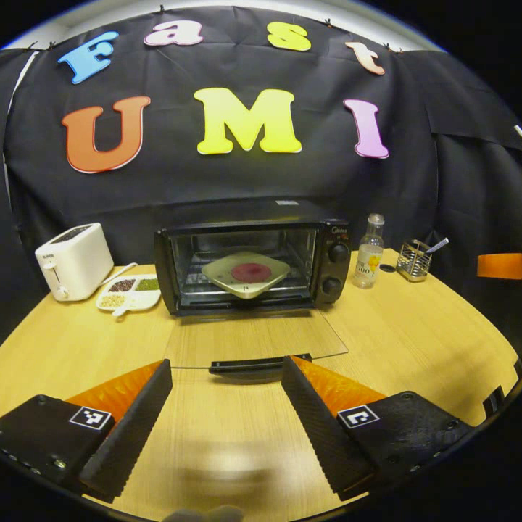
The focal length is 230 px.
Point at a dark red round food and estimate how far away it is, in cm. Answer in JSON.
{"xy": [251, 272], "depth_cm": 43.2}
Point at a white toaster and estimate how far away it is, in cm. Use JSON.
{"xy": [75, 256], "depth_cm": 41.7}
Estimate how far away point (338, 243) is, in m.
0.338
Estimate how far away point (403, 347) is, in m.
0.285
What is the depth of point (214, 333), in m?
0.372
